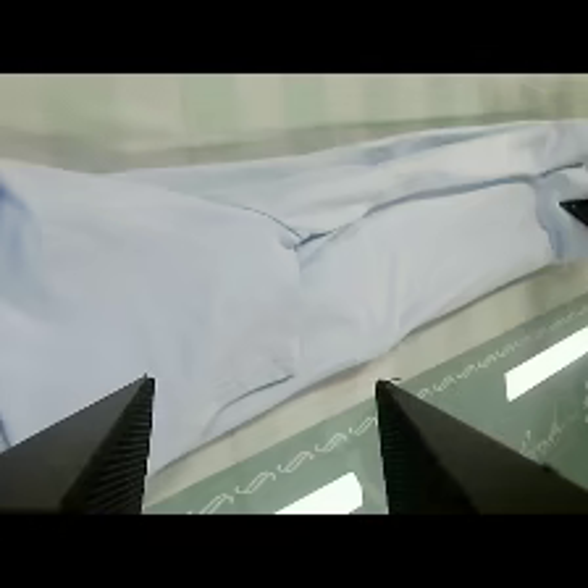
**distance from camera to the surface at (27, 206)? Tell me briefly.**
The camera sees the surface at (27, 206) at a depth of 0.292 meters.

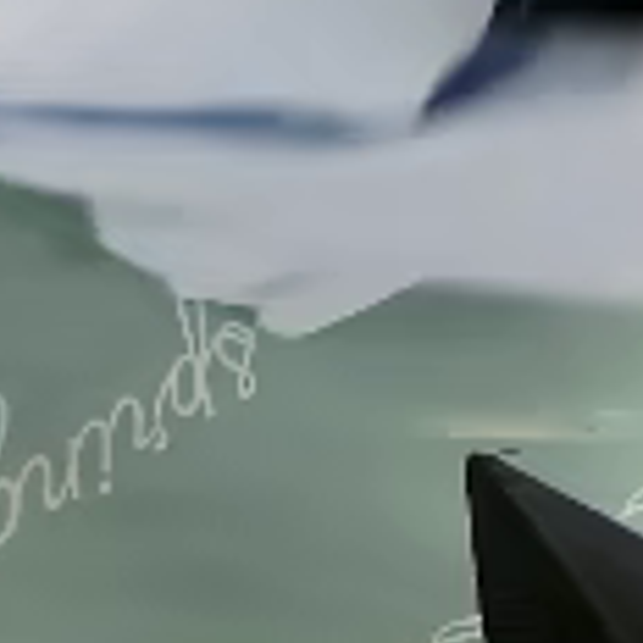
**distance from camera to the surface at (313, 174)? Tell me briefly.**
The camera sees the surface at (313, 174) at a depth of 0.380 meters.

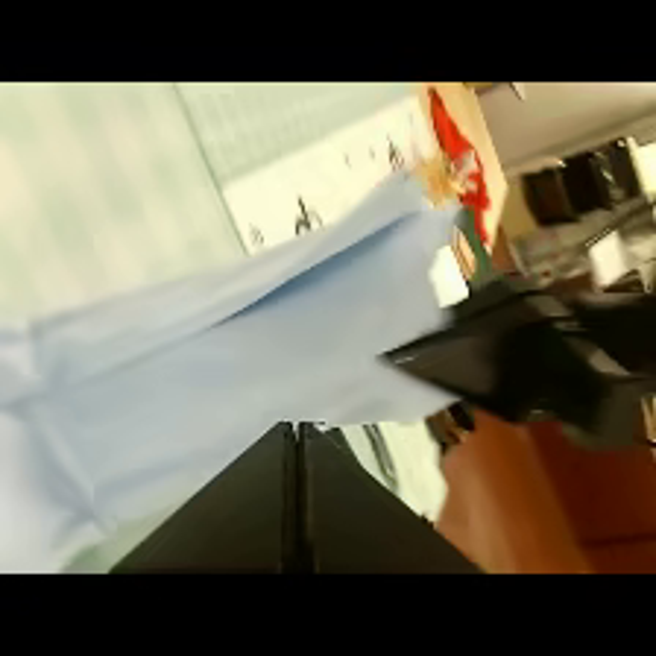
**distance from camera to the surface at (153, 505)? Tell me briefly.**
The camera sees the surface at (153, 505) at a depth of 0.530 meters.

